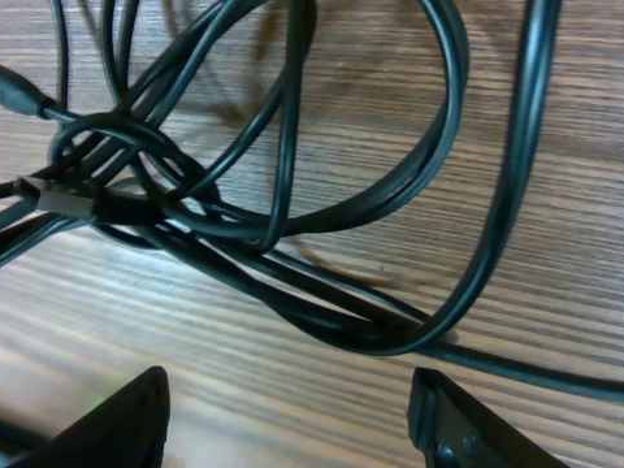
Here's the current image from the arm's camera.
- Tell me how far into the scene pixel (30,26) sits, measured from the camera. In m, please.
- 0.148 m
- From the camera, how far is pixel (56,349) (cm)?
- 25.5 cm
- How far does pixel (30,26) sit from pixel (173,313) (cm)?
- 13.2 cm
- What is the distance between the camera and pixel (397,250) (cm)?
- 14.9 cm
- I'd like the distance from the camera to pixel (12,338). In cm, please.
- 26.6 cm
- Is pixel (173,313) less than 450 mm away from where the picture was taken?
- yes
